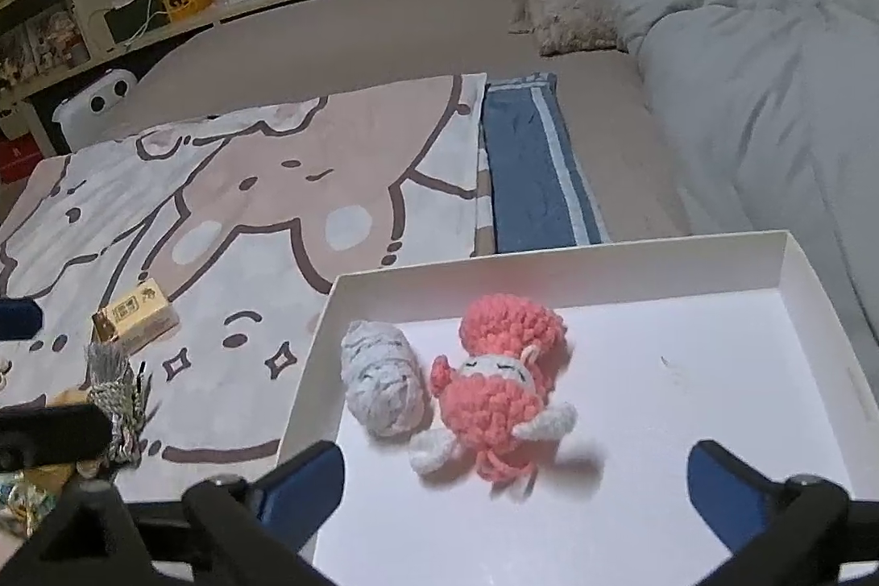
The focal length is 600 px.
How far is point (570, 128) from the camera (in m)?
0.634
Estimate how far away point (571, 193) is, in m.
0.528
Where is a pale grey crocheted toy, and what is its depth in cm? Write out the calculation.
Position in the image: (380, 378)
Endpoints: (343, 386), (424, 371)
Span in the image = √((424 − 343)² + (386 − 371)²) = 82 px
Real span ≈ 5.1 cm
Distance from the camera = focal length × real span / span in the image = 600 × 5.1 / 82 = 37.3 cm
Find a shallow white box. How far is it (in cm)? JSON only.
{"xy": [815, 305], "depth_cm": 34.4}
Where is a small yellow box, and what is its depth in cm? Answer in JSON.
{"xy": [134, 317], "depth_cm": 43.7}
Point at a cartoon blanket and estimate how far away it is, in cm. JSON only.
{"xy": [227, 193], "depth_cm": 59.1}
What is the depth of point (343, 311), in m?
0.401
